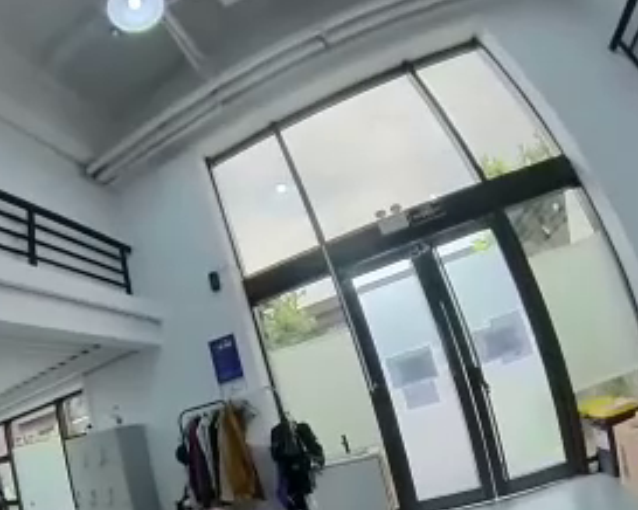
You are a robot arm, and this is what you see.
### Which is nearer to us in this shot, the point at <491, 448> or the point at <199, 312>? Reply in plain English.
The point at <491, 448> is closest.

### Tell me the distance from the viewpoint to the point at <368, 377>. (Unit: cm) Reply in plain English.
Around 323 cm.

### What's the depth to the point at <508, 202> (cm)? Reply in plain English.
Approximately 351 cm.

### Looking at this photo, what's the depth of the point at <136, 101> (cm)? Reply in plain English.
About 454 cm from the camera.

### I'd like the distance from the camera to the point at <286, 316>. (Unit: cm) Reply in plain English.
365 cm, roughly.

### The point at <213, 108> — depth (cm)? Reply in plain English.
403 cm or so.

